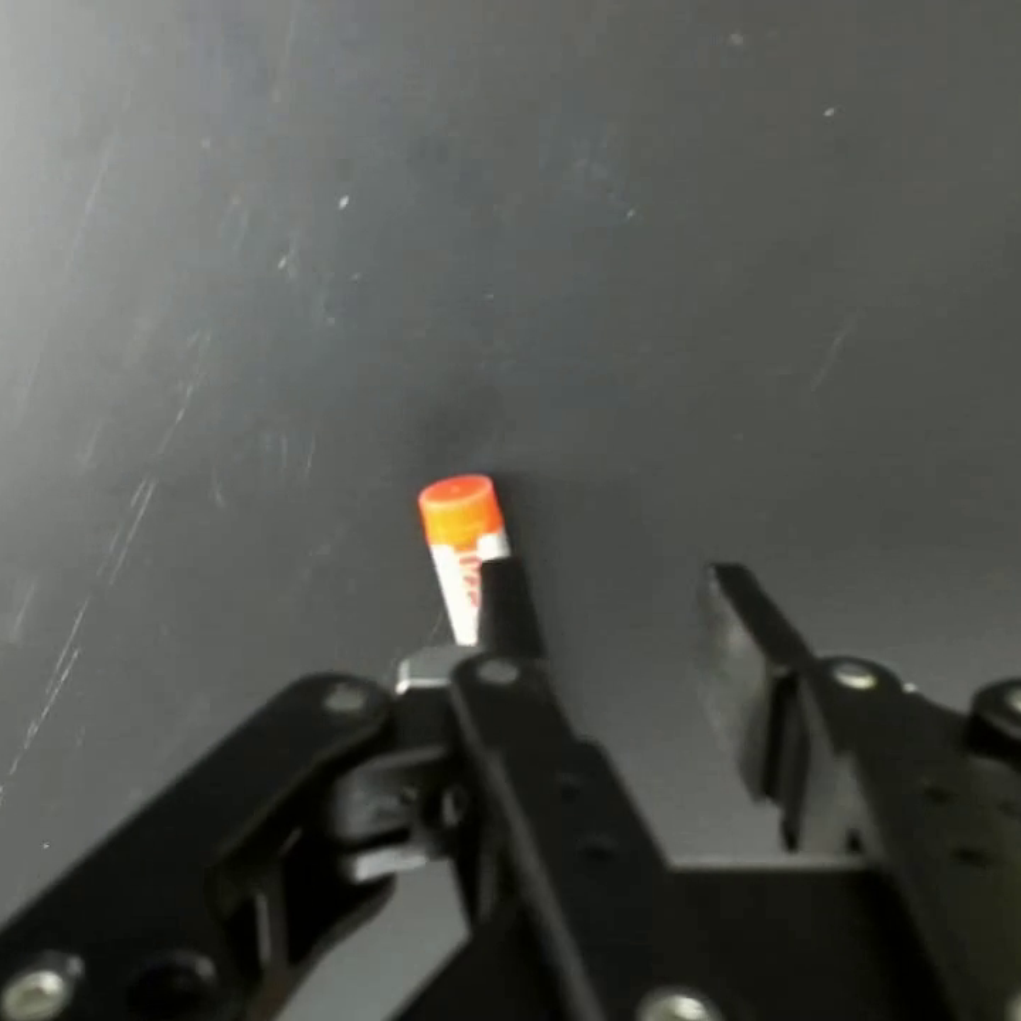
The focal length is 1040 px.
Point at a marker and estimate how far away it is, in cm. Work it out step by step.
Location: (461, 532)
Edge pixels: (434, 568), (508, 547)
Apparent size = √((508 − 434)² + (568 − 547)²) = 77 px
True size ≈ 1.7 cm
Depth = focal length × true size ÷ apparent size = 1040 × 1.7 ÷ 77 = 23.0 cm
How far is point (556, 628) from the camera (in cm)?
24.5
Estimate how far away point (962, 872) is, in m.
0.086
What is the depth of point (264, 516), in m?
0.243
